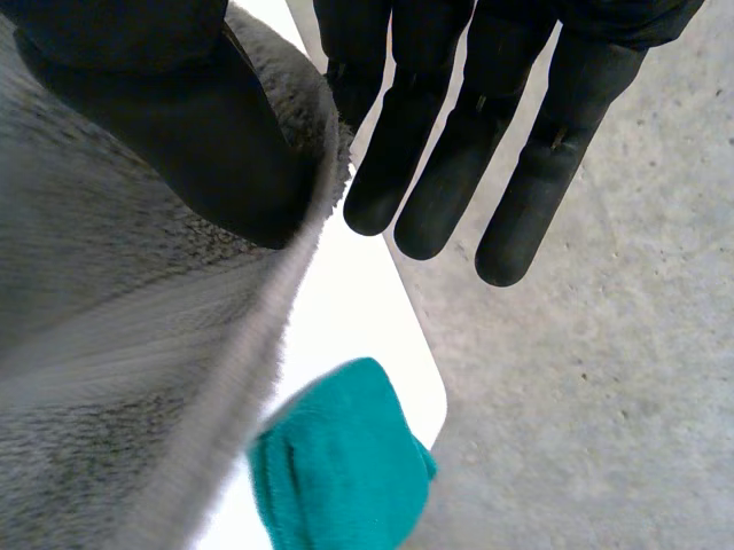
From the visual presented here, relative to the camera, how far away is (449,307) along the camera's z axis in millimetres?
700

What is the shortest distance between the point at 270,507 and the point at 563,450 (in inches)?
20.08

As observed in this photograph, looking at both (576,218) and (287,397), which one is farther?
(576,218)

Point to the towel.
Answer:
(115, 345)

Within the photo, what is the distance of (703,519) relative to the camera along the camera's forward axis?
62.1cm

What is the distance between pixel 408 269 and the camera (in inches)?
27.99

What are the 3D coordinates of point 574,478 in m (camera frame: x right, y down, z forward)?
(0.323, 0.318, 0.687)

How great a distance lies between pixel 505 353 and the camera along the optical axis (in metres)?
0.681

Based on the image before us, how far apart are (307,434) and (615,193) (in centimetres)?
47.5

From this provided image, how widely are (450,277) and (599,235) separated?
0.690ft

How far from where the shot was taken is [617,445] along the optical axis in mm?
644

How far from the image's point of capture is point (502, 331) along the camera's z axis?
67.4cm

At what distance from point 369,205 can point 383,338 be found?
49.7 centimetres

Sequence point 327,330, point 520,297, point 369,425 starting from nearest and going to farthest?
point 369,425, point 327,330, point 520,297

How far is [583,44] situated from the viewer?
98 mm

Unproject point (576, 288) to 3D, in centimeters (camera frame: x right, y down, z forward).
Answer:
(28.9, 2.3, 61.1)

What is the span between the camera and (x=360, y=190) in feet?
0.428

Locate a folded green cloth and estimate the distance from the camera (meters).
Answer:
[338, 470], 0.351 meters

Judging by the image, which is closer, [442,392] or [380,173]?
[380,173]
